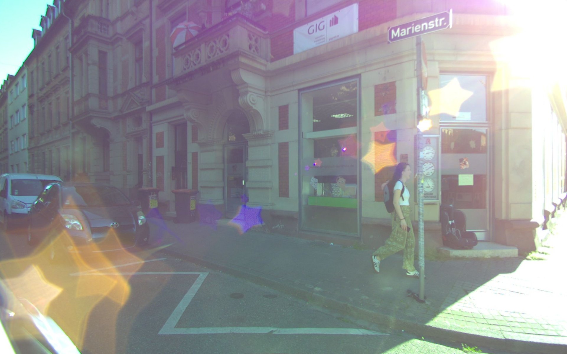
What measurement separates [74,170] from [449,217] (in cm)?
2095

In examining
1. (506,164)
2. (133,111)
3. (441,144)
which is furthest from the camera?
(133,111)

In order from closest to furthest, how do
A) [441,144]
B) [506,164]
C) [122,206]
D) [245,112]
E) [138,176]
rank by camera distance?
[441,144]
[506,164]
[122,206]
[245,112]
[138,176]

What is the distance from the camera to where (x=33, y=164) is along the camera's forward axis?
26.6 metres

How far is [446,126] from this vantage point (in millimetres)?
5606

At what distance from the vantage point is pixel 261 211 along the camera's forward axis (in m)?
7.63

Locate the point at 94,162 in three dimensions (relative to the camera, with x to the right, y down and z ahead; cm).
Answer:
(-996, -74, 1593)

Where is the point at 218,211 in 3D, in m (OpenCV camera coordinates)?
(-1.86, 1.06, 9.03)

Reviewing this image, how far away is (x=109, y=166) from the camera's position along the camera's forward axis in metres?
15.4

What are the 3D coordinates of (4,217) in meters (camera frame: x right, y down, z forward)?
(-8.00, 1.18, 8.57)

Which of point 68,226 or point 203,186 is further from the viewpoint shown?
point 203,186

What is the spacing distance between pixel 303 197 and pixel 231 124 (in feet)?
17.3

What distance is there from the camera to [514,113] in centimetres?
547

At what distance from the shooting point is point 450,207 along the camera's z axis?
17.8 feet

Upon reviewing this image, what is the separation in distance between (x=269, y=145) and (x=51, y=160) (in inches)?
871

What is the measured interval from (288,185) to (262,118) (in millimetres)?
1820

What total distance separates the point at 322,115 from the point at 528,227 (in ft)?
19.3

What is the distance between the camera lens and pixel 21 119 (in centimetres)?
2985

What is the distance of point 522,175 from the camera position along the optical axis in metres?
5.47

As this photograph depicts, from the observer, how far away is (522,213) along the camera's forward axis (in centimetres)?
543

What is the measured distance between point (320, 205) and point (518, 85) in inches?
173

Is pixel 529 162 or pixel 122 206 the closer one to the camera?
pixel 529 162

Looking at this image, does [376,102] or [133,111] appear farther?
[133,111]
